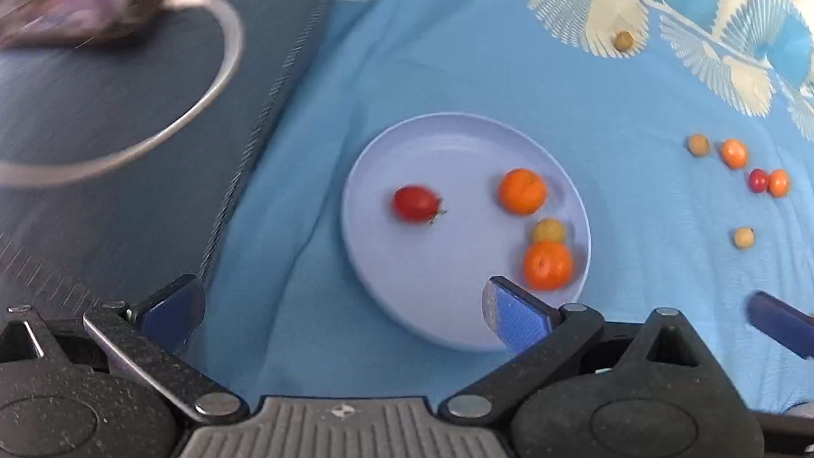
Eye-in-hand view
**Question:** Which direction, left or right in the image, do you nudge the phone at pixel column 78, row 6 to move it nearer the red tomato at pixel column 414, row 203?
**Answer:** right

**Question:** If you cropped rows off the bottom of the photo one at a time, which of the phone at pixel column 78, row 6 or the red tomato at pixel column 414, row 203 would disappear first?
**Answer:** the red tomato

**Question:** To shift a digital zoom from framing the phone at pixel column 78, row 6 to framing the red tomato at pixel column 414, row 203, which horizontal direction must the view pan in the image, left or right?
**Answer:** right

